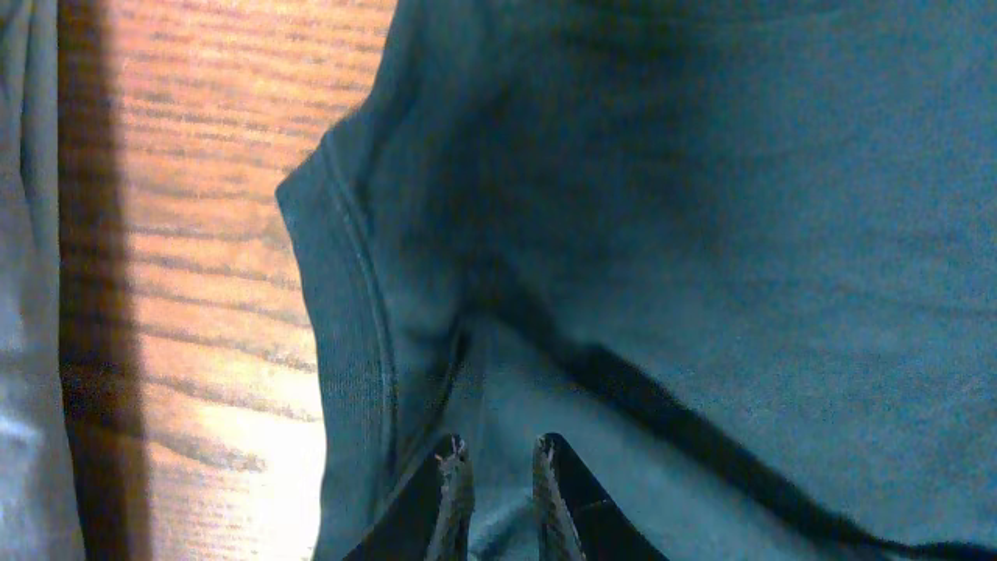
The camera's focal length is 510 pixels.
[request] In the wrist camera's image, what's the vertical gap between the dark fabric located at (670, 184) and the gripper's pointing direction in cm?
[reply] 3.4 cm up
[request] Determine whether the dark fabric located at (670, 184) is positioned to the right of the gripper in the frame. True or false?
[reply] true
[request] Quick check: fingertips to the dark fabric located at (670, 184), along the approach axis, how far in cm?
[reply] 6.8 cm
